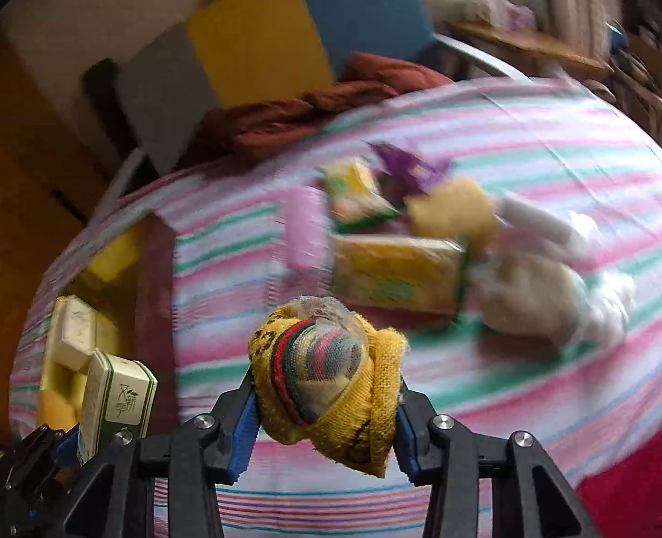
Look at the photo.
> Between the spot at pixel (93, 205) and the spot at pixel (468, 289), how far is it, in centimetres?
It comes to 155 centimetres.
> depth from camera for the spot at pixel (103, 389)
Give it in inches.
Maybe 3 inches.
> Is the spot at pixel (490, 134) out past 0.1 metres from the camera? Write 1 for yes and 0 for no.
1
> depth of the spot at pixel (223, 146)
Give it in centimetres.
I'd estimate 39 centimetres.
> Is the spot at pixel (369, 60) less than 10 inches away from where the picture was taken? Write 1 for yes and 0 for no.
0
